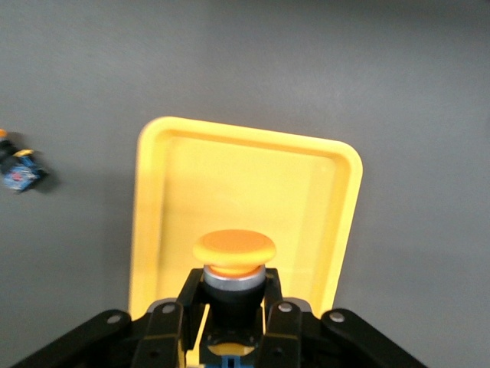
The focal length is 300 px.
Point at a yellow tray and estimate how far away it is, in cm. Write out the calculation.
Location: (210, 176)
Opposite edges: (134, 216), (349, 229)
Size in pixels = √((349 - 134)² + (229 - 216)²) = 215 px
Real size ≈ 26.6 cm
Depth = focal length × real size / size in pixels = 300 × 26.6 / 215 = 37.1 cm
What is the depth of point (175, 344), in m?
0.089
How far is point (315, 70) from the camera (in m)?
0.355
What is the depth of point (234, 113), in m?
0.366
